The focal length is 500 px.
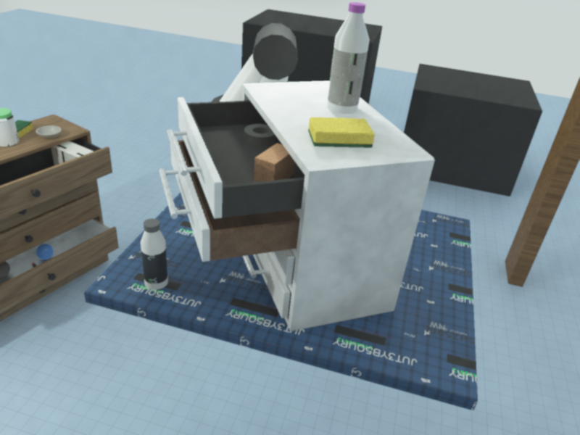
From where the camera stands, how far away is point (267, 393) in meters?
1.773

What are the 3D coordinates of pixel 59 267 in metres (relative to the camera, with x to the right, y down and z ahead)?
(-0.891, 0.195, 1.937)

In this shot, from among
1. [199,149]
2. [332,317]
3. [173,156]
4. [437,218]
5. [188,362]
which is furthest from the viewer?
[188,362]

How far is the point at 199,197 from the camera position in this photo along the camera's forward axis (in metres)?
0.879

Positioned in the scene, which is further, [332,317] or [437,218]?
[437,218]

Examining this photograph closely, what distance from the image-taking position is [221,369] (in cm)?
184.3

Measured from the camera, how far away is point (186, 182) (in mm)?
896

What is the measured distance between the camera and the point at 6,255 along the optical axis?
1.847m

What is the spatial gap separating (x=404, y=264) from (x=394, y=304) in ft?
0.336

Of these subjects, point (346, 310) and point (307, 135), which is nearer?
point (307, 135)

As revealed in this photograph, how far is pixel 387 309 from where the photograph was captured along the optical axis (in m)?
1.008

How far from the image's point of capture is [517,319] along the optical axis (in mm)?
2203

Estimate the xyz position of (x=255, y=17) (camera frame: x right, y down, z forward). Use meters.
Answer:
(-0.180, -1.049, 2.619)

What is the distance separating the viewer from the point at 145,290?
1007mm

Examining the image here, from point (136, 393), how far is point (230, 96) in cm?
109.8

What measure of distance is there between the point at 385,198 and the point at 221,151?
1.095 ft

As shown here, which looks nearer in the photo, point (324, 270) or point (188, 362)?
point (324, 270)

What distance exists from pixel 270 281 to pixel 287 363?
993 millimetres

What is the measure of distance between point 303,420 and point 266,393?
16.3cm

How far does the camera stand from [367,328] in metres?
0.971

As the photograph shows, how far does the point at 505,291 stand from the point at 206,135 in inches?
73.33

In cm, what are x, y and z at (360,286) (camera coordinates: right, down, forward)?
(13.3, 13.1, 94.4)

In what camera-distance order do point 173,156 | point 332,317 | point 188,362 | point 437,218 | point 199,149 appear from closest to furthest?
1. point 199,149
2. point 332,317
3. point 173,156
4. point 437,218
5. point 188,362
